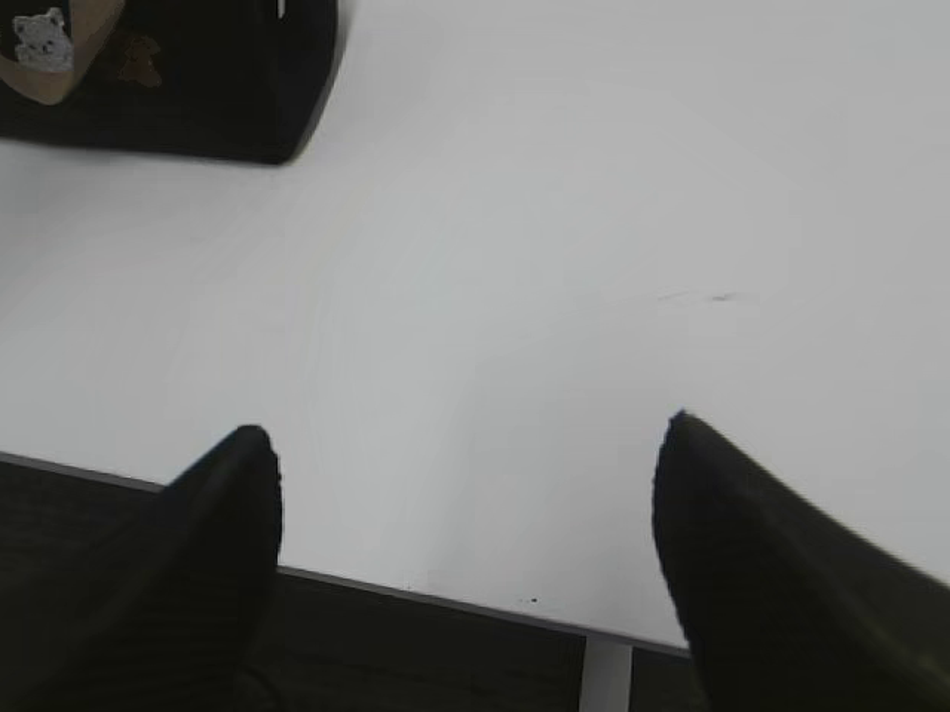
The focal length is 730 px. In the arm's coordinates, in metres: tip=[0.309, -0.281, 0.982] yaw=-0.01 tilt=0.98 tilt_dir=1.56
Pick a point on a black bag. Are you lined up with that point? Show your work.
Black bag: at (195, 82)
Going straight down, the gripper lands at: (460, 660)
Gap right in the picture ~ -0.149 m
Gap up in the picture ~ 0.298 m
Picture right, in the arm's axes = (cos(yaw), sin(yaw)) = (cos(-0.01), sin(-0.01)) = (1.000, -0.010)
Picture up, in the arm's axes = (-sin(yaw), cos(yaw)) = (0.010, 1.000)
Move = gap right * picture right + gap up * picture up = -0.149 * (1.000, -0.010) + 0.298 * (0.010, 1.000) = (-0.146, 0.299) m
New position = tip + move = (0.309, -0.281) + (-0.146, 0.299) = (0.163, 0.018) m
Length of the move = sqrt((-0.146)**2 + 0.299**2) = 0.333 m
Lined up (within 0.02 m)? 0.333 >= 0.02, so no
